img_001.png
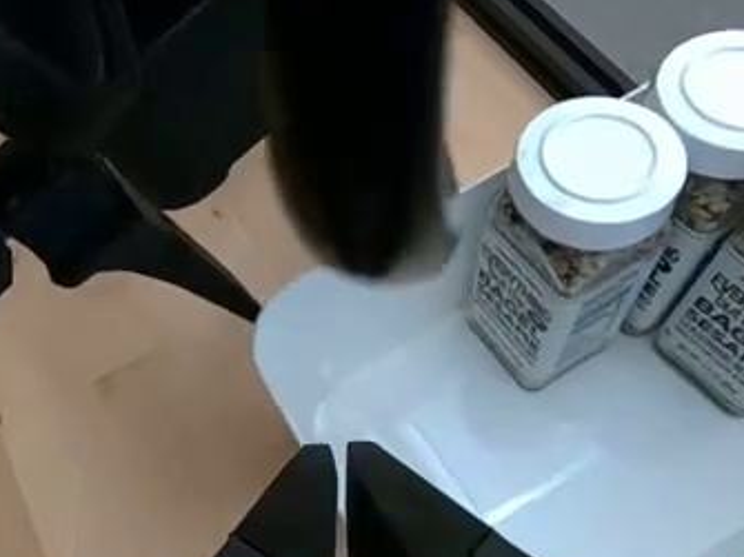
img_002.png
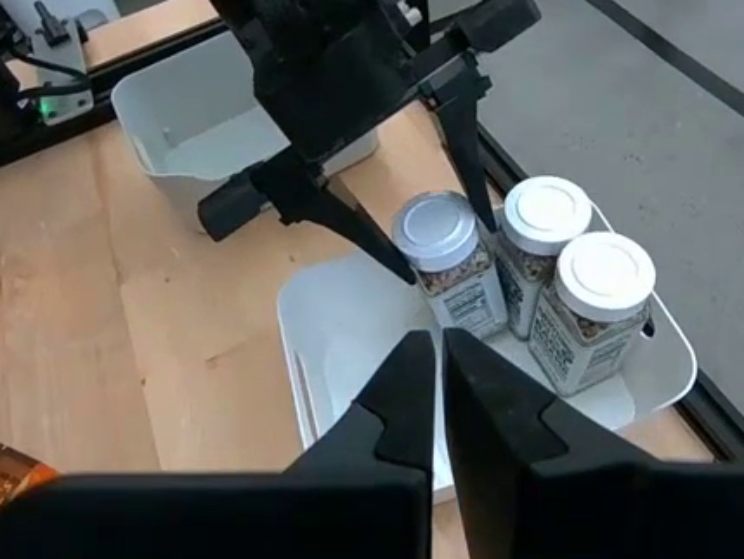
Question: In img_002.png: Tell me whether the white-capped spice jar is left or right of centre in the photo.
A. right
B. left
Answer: A

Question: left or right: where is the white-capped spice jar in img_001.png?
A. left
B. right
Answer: B

